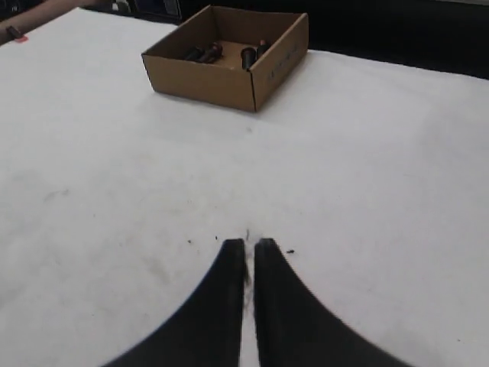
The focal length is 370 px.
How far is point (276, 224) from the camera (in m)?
0.297
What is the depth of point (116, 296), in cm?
26.7
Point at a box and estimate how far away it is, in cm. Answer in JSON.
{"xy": [202, 80], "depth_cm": 40.8}
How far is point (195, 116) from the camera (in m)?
0.414
